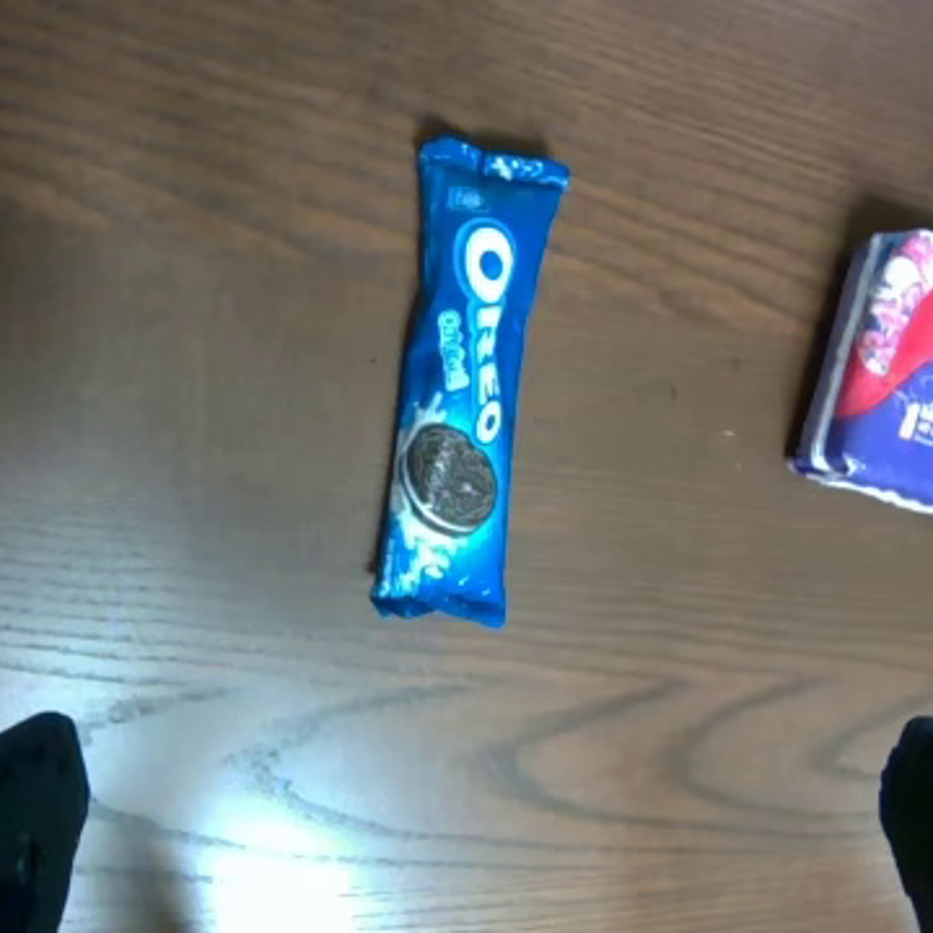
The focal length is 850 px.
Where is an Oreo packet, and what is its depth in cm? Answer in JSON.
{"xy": [491, 193], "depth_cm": 34.2}
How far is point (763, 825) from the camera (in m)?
0.451
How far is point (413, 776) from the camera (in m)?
0.384
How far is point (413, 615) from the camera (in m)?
0.362
